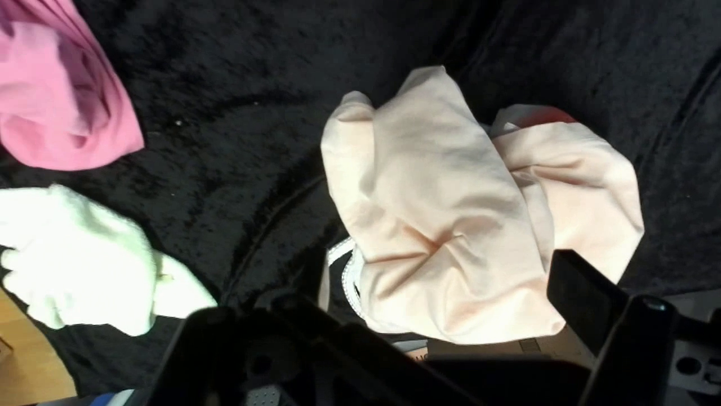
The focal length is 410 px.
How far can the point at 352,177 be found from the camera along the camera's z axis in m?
0.37

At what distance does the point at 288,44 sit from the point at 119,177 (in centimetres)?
22.4

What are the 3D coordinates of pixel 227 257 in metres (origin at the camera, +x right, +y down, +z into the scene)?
(-0.153, 0.059, 0.470)

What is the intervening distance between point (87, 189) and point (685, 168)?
1.949ft

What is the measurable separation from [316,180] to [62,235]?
25.7cm

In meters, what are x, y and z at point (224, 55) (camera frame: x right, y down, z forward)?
(-0.117, -0.128, 0.354)

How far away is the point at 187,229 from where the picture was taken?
45.1cm

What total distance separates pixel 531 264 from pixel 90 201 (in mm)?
420

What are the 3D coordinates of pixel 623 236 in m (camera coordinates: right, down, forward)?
(0.187, 0.022, 0.296)

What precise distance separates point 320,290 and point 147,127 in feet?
1.11

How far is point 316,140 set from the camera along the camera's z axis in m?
0.39

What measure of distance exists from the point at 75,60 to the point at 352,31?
21.9 centimetres

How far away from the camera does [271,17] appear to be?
33.6cm

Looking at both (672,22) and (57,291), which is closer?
(672,22)

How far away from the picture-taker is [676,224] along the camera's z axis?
0.43 meters

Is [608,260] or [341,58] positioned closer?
[608,260]

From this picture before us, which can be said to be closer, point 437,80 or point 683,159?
point 437,80

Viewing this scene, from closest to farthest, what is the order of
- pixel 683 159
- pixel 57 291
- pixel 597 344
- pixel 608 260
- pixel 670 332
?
1. pixel 670 332
2. pixel 597 344
3. pixel 608 260
4. pixel 683 159
5. pixel 57 291

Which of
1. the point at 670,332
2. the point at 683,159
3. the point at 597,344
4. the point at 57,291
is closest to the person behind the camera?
the point at 670,332

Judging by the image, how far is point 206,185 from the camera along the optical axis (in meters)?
0.42

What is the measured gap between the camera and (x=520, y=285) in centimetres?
29.8

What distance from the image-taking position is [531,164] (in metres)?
0.30

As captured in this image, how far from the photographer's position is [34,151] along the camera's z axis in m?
0.38
